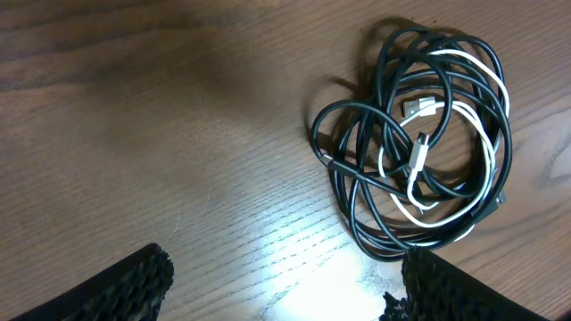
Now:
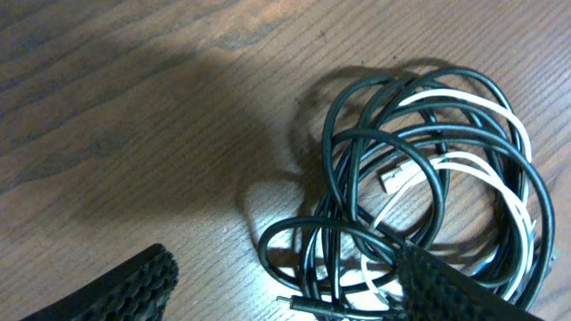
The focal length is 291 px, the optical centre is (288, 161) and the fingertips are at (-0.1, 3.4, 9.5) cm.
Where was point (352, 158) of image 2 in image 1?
[396, 75]
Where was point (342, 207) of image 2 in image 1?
[381, 107]
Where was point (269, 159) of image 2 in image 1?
[332, 66]
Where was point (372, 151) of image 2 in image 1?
[405, 78]
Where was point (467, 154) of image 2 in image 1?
[465, 104]
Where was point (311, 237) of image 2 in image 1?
[347, 130]
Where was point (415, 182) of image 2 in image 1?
[424, 113]
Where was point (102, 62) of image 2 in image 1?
out of view
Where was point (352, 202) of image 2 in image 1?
[388, 105]
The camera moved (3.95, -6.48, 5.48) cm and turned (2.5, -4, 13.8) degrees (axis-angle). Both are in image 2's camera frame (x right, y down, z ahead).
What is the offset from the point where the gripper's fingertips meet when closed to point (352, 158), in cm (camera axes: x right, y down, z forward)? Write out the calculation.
Same point in image 1: (396, 75)
Lens distortion: small
Corrected for the turn = (396, 75) rotated by (-2.5, 4, -13.8) degrees = (395, 61)
Disparity in y = 61 - 158 = -97 px
Pixels from centre = 61 - 161 = -100 px
Depth = (focal length * move down - pixels from centre * move ahead) / disparity = (291 * (-6.48) - (-100) * 5.48) / (-97) = (-1885.68 - (-548)) / (-97) = -1337.68 / (-97) = 13.8 cm
Right of the camera = (x - centre x) * depth / focal length = (352 - 288) * 13.8 / 291 = 3.0 cm
Down from the camera = (y - centre y) * depth / focal length = (158 - 161) * 13.8 / 291 = -0.1 cm
From the fingertips = (right, down, depth) - fingertips = (3.0, -0.1, 13.8) - (-0.1, 3.4, 9.5) = (3.1, -3.5, 4.3) cm
Would the fingertips close on that exact spot? no
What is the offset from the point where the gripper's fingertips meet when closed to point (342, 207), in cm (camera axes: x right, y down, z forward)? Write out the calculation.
Same point in image 1: (381, 107)
Lens distortion: small
Corrected for the turn = (381, 107) rotated by (-2.5, 4, -13.8) degrees = (388, 96)
Disparity in y = 96 - 207 = -111 px
Pixels from centre = 96 - 161 = -65 px
Depth = (focal length * move down - pixels from centre * move ahead) / disparity = (291 * (-6.48) - (-65) * 5.48) / (-111) = (-1885.68 - (-356.2)) / (-111) = -1529.48 / (-111) = 13.8 cm
Right of the camera = (x - centre x) * depth / focal length = (342 - 288) * 13.8 / 291 = 2.6 cm
Down from the camera = (y - centre y) * depth / focal length = (207 - 161) * 13.8 / 291 = 2.2 cm
From the fingertips = (right, down, depth) - fingertips = (2.6, 2.2, 13.8) - (-0.1, 3.4, 9.5) = (2.7, -1.2, 4.3) cm
Would the fingertips close on that exact spot? no
